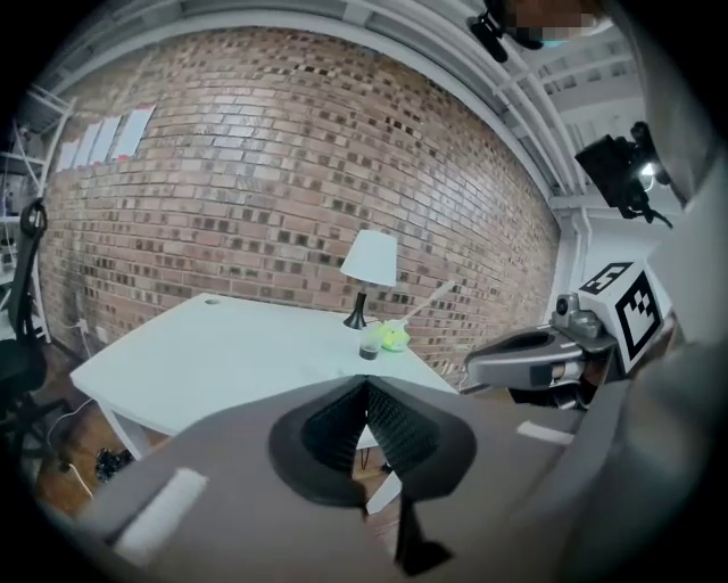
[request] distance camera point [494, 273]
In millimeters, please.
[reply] 1165 millimeters.
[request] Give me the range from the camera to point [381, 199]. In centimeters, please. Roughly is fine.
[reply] 76 centimeters.
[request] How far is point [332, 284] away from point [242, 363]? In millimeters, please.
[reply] 518 millimeters.
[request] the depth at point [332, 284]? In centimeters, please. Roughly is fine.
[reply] 77 centimeters.
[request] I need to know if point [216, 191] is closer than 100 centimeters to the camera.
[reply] Yes.
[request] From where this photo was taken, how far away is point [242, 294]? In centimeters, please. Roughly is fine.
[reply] 64 centimeters.
